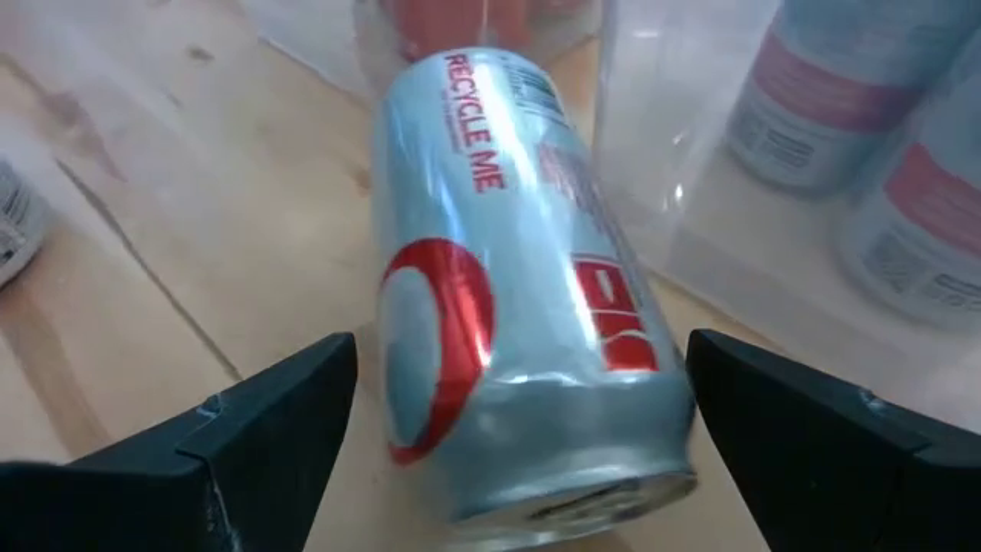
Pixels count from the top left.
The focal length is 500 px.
Tell me the horizontal and vertical moves to align the end effector with the silver can. Reply in plain English.
6 millimetres left and 24 millimetres up.
